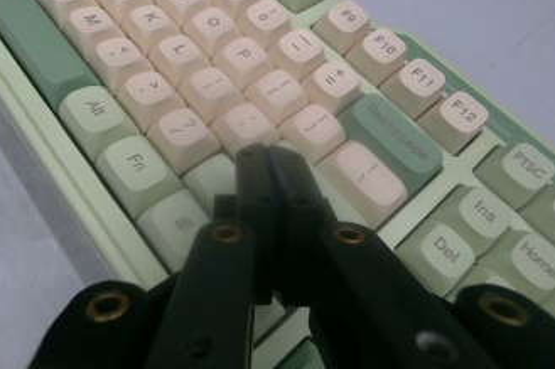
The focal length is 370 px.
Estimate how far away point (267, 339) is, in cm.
9.2
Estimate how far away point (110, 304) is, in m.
0.06
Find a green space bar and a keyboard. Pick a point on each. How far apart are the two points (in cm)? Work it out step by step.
Green space bar: pixel (53, 64), depth ≈ 12.1 cm
Keyboard: pixel (156, 64), depth ≈ 13.2 cm
Gap across the image ≈ 3.2 cm
Depth gap = 13.2 − 12.1 = 1.1 cm
Straight-line distance = √(gap across the image² + depth gap²) = √(3.2² + 1.1²) = 3.4 cm
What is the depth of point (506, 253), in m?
0.11
